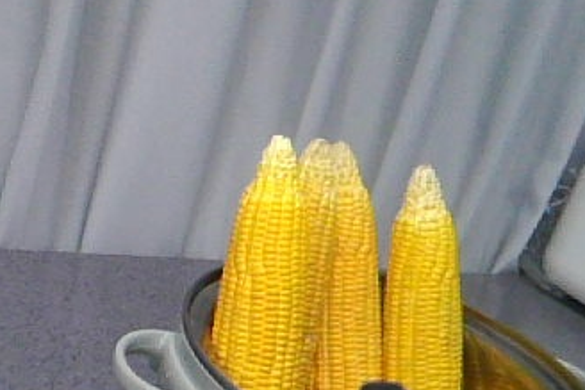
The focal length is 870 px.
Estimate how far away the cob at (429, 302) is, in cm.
53.1
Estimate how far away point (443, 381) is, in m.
0.538
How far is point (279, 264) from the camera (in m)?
0.465
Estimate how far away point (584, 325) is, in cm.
103.4
